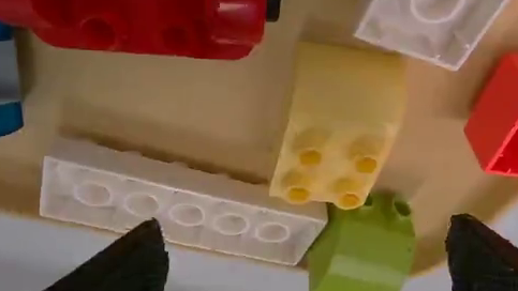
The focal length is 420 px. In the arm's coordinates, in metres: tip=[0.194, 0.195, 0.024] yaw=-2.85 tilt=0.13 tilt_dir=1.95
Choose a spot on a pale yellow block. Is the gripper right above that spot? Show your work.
Pale yellow block: pixel (346, 102)
Going straight down, the gripper lands at: (306, 147)
Error right in the picture: about 0.012 m
Error up in the picture: about 0.014 m
Picture right, in the arm's axes = (cos(yaw), sin(yaw)) = (cos(-2.85), sin(-2.85)) = (-0.958, -0.287)
Picture up, in the arm's axes = (-sin(yaw), cos(yaw)) = (0.287, -0.958)
Move = error right * picture right + error up * picture up = 0.012 * (-0.958, -0.287) + 0.014 * (0.287, -0.958) = (-0.007, -0.017) m
New position = tip + move = (0.194, 0.195) + (-0.007, -0.017) = (0.187, 0.178) m
Length of the move = sqrt((-0.007)^2 + (-0.017)^2) = 0.018 m
Lined up (within 0.02 m)? 0.018 < 0.02, so yes
